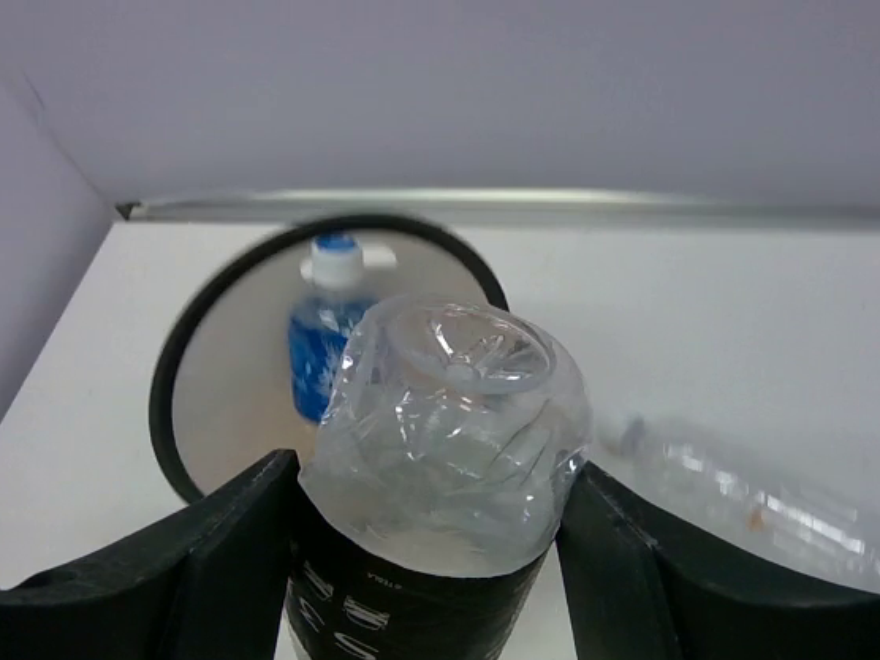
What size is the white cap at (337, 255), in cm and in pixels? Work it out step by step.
True span ≈ 3.4 cm
Endpoints: (337, 233), (337, 288)
Apparent span = 288 − 233 = 55 px
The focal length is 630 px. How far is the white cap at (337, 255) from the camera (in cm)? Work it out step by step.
Distance from the camera = focal length × true span / apparent span = 630 × 3.4 / 55 = 38.9 cm
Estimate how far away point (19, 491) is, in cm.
61.1
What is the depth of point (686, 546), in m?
0.085
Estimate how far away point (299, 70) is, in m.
0.603
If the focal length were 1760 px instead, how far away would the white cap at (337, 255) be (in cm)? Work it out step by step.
Distance from the camera = focal length × true span / apparent span = 1760 × 3.4 / 55 = 108.8 cm
